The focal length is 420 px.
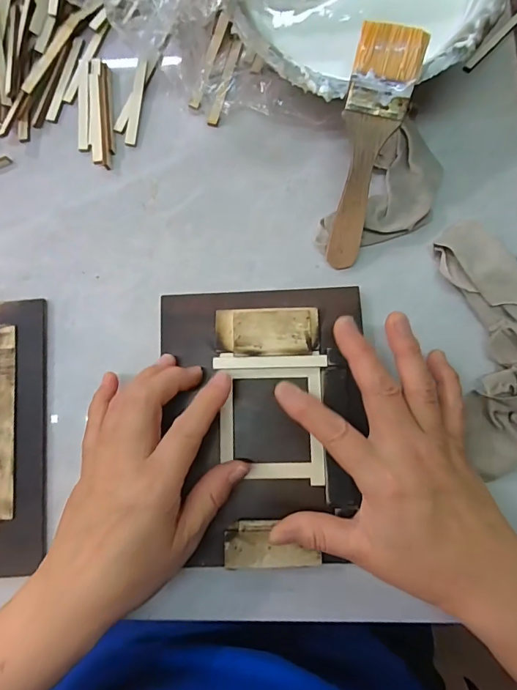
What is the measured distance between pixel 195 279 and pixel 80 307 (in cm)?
9.3

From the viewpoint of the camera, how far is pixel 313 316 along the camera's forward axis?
298mm

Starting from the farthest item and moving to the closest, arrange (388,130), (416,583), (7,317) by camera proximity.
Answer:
1. (7,317)
2. (388,130)
3. (416,583)

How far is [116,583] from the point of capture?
0.742 ft

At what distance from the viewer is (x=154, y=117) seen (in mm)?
345

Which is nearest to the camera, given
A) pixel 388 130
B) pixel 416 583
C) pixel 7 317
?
pixel 416 583

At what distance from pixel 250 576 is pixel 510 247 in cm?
30.1

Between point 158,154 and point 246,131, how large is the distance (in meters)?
0.075

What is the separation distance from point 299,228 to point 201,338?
0.117m

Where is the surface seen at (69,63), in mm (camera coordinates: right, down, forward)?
(-161, -239, 353)

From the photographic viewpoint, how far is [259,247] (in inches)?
12.86

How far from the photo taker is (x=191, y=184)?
1.107 ft

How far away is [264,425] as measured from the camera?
0.293m

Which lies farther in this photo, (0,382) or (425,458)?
(0,382)

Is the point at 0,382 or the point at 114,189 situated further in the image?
the point at 114,189

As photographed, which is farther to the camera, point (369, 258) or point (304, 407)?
point (369, 258)

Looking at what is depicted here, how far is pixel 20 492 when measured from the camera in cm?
29.6

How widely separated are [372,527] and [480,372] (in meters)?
0.140

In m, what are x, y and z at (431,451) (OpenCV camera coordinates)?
(0.101, 0.062, 0.242)

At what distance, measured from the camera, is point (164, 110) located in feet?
1.131

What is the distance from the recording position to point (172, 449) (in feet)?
0.794

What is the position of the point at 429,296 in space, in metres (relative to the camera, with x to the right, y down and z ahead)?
(0.128, -0.036, 0.311)

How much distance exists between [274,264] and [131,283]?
11.1 centimetres
